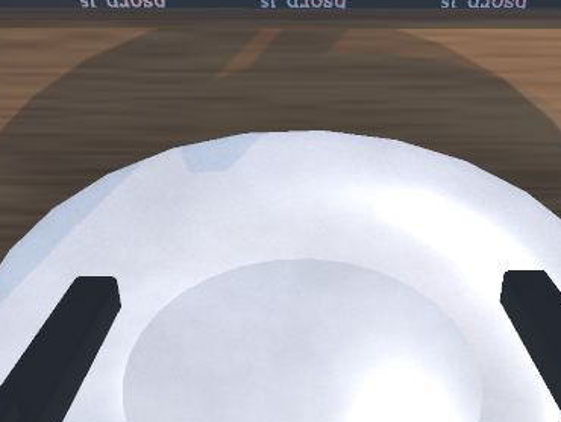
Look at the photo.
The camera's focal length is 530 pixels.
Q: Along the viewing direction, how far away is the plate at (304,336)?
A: 188 mm
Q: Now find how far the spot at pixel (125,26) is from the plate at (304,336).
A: 115 mm
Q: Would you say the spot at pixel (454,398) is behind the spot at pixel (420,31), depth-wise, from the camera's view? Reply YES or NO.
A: YES
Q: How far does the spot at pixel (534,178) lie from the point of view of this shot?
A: 160 mm
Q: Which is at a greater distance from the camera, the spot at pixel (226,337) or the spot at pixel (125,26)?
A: the spot at pixel (226,337)
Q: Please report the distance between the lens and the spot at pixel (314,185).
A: 150 mm
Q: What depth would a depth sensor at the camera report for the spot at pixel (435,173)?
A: 143 mm
